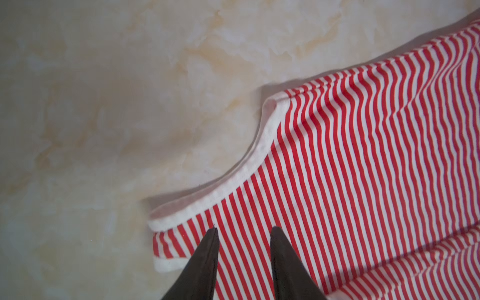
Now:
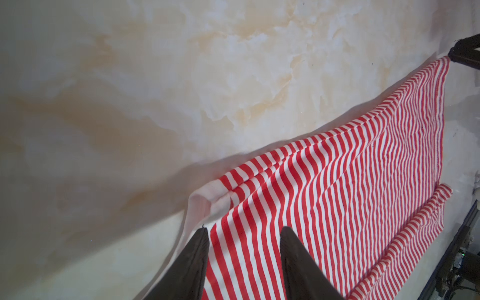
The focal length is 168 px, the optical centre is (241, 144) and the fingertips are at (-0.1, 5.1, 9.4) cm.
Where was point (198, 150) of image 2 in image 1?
[268, 75]
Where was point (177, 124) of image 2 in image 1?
[254, 58]
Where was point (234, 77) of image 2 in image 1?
[291, 22]
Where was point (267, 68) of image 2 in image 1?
[318, 11]
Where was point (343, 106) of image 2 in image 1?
[405, 35]
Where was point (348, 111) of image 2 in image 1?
[414, 40]
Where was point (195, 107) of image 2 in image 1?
[265, 46]
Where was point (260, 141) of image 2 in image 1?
[314, 69]
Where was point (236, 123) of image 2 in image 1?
[293, 56]
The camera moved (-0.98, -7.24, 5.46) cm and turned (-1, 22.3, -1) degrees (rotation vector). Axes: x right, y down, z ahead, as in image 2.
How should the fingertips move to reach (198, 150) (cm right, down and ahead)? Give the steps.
Match in image 1: (268, 75)
Lens distortion: small, but non-square pixels can throw off triangulation
Depth by eye: about 11.3 cm
Right of the camera = (x - centre x) * depth / focal length = (198 - 241) * 11.3 / 168 = -2.9 cm
Down from the camera = (y - centre y) * depth / focal length = (150 - 144) * 11.3 / 168 = 0.4 cm
Offset = (right, down, depth) - fingertips = (-2.9, 0.4, 11.3) - (-0.1, 5.1, 9.4) = (-2.8, -4.7, 1.9) cm
Is that point where the fingertips would close? no
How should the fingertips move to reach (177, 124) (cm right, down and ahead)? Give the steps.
Match in image 1: (254, 58)
Lens distortion: small, but non-square pixels can throw off triangulation
Depth by eye: about 10.5 cm
Right of the camera = (x - centre x) * depth / focal length = (177 - 241) * 10.5 / 168 = -4.0 cm
Down from the camera = (y - centre y) * depth / focal length = (124 - 144) * 10.5 / 168 = -1.2 cm
Offset = (right, down, depth) - fingertips = (-4.0, -1.2, 10.5) - (-0.1, 5.1, 9.4) = (-3.9, -6.3, 1.1) cm
Is that point where the fingertips would close? no
